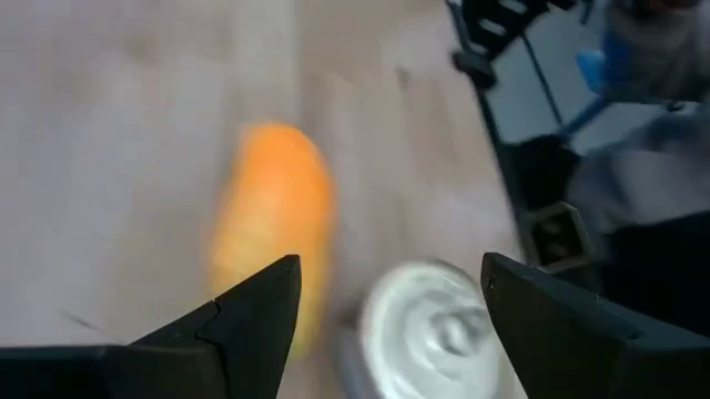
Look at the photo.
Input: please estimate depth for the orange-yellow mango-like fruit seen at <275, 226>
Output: It's 0.158 m away.
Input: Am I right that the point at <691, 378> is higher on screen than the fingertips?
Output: No.
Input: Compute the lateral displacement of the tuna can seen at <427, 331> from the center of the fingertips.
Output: Best guess: 0.023 m right.
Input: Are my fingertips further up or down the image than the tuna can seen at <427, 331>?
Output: The fingertips are further up in the image.
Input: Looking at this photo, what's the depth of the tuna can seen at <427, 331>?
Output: Somewhere near 0.171 m.
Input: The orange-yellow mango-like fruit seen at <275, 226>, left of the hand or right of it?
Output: Left.
